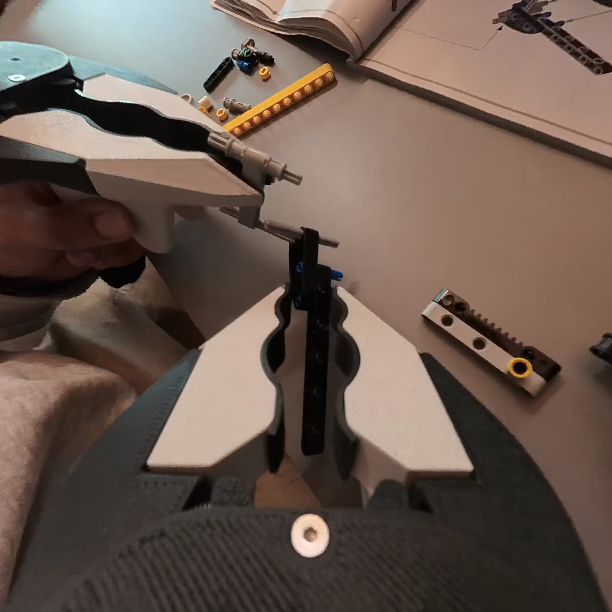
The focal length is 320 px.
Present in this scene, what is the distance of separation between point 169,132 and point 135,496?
14.3cm

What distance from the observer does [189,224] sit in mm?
226

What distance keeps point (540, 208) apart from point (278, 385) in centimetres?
15.1

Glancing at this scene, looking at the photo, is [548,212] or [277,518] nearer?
[277,518]

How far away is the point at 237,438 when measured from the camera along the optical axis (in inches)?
2.68

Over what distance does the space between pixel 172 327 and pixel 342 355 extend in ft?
0.55

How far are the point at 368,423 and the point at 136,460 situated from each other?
0.05m

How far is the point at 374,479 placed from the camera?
69 millimetres

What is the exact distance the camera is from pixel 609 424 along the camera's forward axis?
0.12 metres

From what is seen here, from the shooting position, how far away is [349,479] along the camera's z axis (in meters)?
0.14

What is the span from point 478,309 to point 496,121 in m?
0.10

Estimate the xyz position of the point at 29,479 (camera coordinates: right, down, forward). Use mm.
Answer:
(-112, 70, 128)

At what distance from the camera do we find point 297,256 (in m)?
0.15

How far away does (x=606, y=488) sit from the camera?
0.11 m

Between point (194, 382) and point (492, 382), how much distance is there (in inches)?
4.78

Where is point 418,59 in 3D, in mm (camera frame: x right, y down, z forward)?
(68, -148, 195)

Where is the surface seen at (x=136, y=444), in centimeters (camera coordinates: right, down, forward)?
(-3.6, 3.0, 6.7)

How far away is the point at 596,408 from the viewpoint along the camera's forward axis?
0.12m

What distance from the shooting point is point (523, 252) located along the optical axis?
0.15 metres
